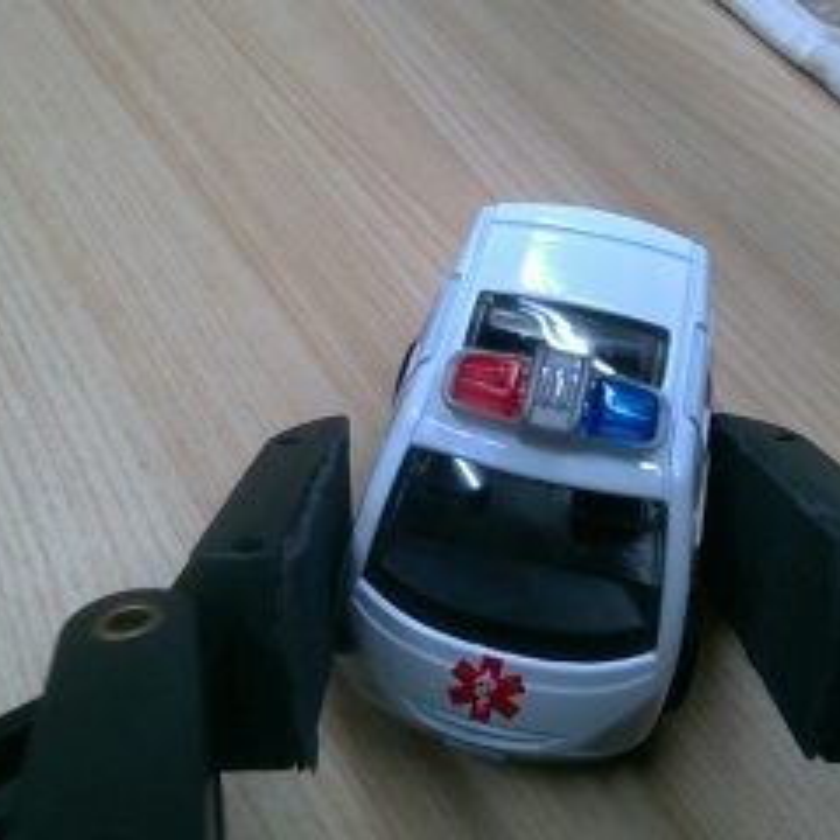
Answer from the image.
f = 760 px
I'm wondering whether the toy car is less wide than 20 mm. Reply YES or NO. NO
How much length does the toy car have? 61 mm
